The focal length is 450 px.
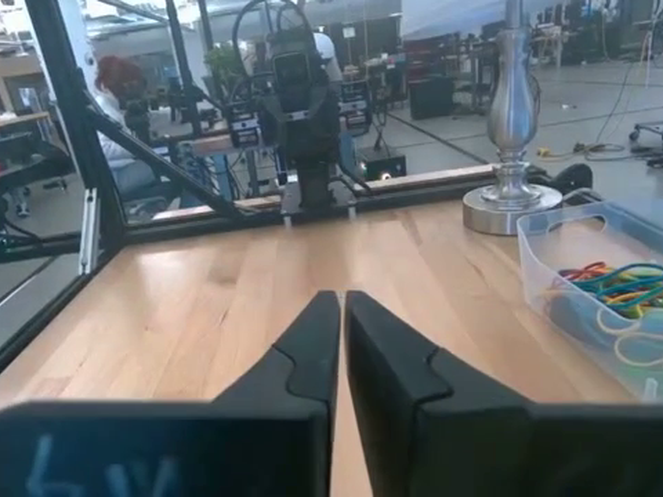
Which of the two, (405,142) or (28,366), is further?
(405,142)

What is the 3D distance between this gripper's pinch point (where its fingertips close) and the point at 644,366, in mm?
293

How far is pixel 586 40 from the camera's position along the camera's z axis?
4126 millimetres

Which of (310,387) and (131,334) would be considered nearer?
(310,387)

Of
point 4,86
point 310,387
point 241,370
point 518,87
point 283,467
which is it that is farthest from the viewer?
point 4,86

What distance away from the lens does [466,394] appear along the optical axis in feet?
0.214

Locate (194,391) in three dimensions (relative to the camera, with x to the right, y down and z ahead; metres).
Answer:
(-0.118, 0.122, 0.375)

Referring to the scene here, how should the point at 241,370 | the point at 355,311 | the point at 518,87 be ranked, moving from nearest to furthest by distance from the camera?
1. the point at 355,311
2. the point at 241,370
3. the point at 518,87

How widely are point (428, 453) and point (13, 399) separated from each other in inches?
18.23

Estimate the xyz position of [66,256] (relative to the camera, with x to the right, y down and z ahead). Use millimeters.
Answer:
(-456, 13, 735)

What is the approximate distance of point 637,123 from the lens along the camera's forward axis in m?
3.880

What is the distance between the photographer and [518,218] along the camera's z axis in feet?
1.923

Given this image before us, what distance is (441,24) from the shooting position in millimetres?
602

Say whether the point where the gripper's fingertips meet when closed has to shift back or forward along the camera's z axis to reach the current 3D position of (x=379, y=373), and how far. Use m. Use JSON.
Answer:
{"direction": "back", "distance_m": 0.028}

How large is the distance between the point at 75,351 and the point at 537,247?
21.30 inches

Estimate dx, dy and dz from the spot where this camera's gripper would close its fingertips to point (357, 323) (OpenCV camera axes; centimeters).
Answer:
(0.4, -0.2, -1.4)

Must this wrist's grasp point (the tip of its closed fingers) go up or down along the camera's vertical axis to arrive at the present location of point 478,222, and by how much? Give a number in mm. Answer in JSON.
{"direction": "up", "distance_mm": 52}

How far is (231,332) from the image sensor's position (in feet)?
1.506

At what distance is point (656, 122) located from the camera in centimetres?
379.3

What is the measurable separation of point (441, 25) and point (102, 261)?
61.1 cm

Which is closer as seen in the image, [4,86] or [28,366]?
[28,366]

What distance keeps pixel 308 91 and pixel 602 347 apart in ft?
1.391

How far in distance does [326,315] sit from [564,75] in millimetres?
4926

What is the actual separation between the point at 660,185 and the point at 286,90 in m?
3.314

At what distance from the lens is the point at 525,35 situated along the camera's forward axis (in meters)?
0.564

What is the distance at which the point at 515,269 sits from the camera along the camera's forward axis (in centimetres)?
51.4

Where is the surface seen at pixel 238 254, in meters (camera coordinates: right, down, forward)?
(-0.139, 0.009, 0.657)
